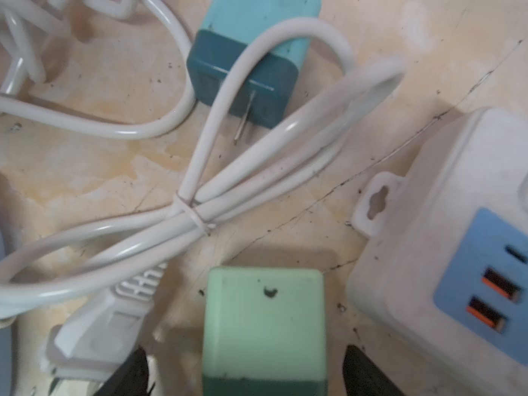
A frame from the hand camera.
If a divider were set up midway between the white power strip and the teal plug near 284,79, which compartment would the white power strip end up in, from the camera's view: right or left? right
To carry something from the teal plug near 284,79 over to the white power strip, which direction in the camera image does the arm travel, left or right? right
